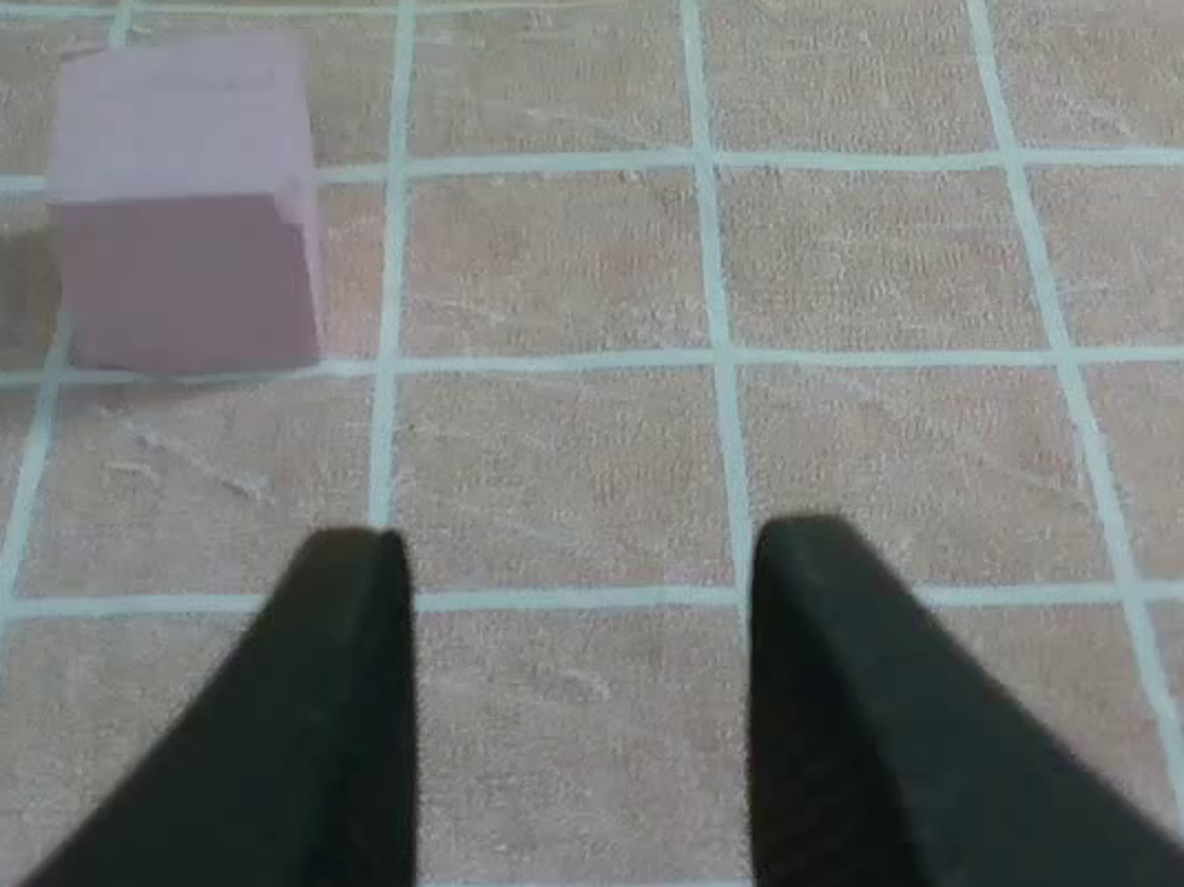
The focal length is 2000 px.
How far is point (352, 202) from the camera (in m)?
0.310
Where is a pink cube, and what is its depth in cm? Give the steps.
Pixel: (191, 206)
Opposite edges: (168, 40), (197, 378)
Size in the image = √((197 − 168)² + (378 − 40)²) = 339 px
Actual size ≈ 4.8 cm
Depth = focal length × actual size / size in the image = 2000 × 4.8 / 339 = 28.3 cm
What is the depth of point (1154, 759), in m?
0.235
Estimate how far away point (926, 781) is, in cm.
8.5
